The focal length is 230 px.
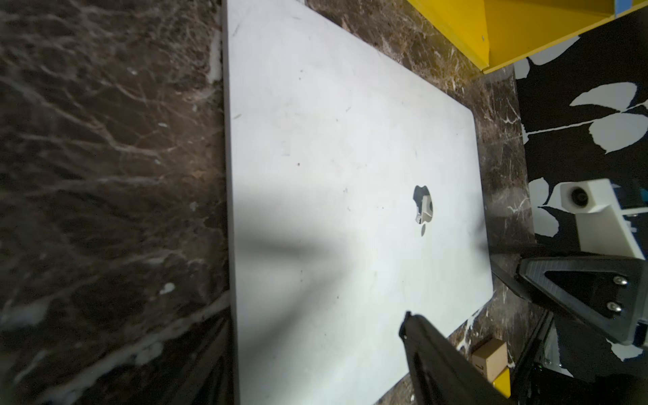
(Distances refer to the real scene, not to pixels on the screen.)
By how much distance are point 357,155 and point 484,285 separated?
0.261m

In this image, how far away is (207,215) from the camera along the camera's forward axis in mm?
95

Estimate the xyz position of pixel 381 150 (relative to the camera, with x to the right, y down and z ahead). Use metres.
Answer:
(0.043, -0.029, 0.155)

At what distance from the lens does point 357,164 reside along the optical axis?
138 millimetres

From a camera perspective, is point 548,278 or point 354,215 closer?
point 354,215

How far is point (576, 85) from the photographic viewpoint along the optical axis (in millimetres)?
525

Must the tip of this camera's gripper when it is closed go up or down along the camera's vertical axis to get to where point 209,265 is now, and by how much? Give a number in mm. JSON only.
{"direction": "up", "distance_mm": 24}

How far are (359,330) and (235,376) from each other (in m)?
0.070

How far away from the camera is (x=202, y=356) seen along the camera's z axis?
2.81 inches

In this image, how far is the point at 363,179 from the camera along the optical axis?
0.458 ft

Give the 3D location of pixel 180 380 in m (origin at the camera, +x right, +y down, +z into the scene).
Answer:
(-0.038, 0.048, 0.063)

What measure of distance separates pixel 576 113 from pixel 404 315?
0.704 m

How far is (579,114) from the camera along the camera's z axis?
523 mm

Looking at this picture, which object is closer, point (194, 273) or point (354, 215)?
point (194, 273)

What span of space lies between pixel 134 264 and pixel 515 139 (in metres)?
0.646

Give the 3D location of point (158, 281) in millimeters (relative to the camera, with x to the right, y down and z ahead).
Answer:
(-59, 29, 83)

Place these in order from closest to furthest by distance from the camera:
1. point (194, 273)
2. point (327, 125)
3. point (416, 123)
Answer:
point (194, 273), point (327, 125), point (416, 123)

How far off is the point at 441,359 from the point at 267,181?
0.288ft

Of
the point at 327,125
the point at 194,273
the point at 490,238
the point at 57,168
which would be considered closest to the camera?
the point at 57,168

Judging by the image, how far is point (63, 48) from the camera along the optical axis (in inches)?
2.87

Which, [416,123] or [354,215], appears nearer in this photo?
[354,215]

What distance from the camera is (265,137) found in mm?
104

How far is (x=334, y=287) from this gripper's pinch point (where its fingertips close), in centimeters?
2.8

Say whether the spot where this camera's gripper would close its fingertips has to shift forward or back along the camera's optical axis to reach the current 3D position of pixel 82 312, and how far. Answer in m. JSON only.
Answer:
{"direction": "back", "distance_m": 0.024}

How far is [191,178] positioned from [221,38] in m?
0.062

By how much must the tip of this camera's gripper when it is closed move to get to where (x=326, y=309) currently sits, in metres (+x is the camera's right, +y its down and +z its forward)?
(0.004, 0.004, 0.022)

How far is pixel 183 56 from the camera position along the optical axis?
94 millimetres
